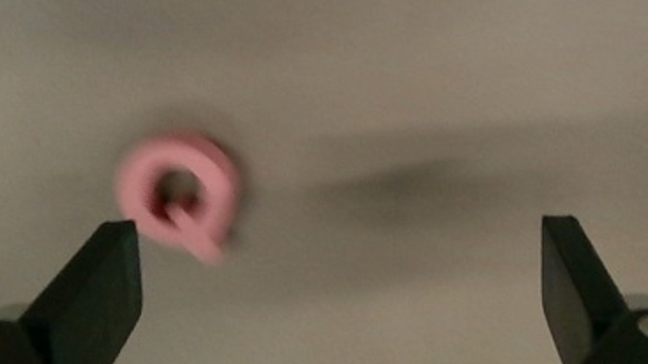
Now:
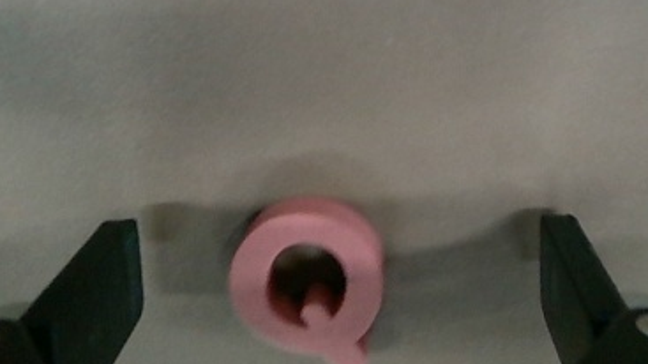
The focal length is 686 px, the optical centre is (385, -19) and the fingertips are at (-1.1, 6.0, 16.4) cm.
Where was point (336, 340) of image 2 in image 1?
[199, 237]
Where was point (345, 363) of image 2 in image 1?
[208, 256]
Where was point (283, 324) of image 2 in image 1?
[158, 224]
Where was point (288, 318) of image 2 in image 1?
[163, 220]
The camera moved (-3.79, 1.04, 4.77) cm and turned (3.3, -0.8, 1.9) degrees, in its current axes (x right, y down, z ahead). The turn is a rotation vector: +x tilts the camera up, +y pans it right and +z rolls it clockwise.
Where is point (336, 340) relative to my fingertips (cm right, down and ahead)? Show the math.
In image 1: (199, 237)
Lens distortion: small
With the camera's turn undone = (199, 237) rotated by (-3.3, 0.8, -1.9) degrees = (214, 288)
Disparity in x = 214 − 336 = -122 px
Pixels from centre = 214 − 385 = -171 px
Depth = (focal length × move right − pixels from centre × move ahead) / disparity = (686 × (-3.79) − (-171) × 4.77) / (-122) = (-2599.94 − (-815.67)) / (-122) = -1784.27 / (-122) = 14.6 cm
Right of the camera = (x − centre x) × depth / focal length = (336 − 385) × 14.6 / 686 = -1.0 cm
Down from the camera = (y − centre y) × depth / focal length = (340 − (-19)) × 14.6 / 686 = 7.6 cm
Offset = (right, down, depth) − fingertips = (-1.0, 7.6, 14.6) − (-1.1, 6.0, 16.4) = (0.1, 1.6, -1.8) cm
Between the fingers? maybe
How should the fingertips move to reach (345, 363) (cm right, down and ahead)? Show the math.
In image 1: (208, 256)
Lens distortion: small
With the camera's turn undone = (208, 256) rotated by (-3.3, 0.8, -1.9) degrees = (224, 308)
Disparity in x = 224 − 345 = -121 px
Pixels from centre = 224 − 385 = -161 px
Depth = (focal length × move right − pixels from centre × move ahead) / disparity = (686 × (-3.79) − (-161) × 4.77) / (-121) = (-2599.94 − (-767.97)) / (-121) = -1831.97 / (-121) = 15.1 cm
Right of the camera = (x − centre x) × depth / focal length = (345 − 385) × 15.1 / 686 = -0.9 cm
Down from the camera = (y − centre y) × depth / focal length = (363 − (-19)) × 15.1 / 686 = 8.4 cm
Offset = (right, down, depth) − fingertips = (-0.9, 8.4, 15.1) − (-1.1, 6.0, 16.4) = (0.2, 2.4, -1.3) cm
Between the fingers? no
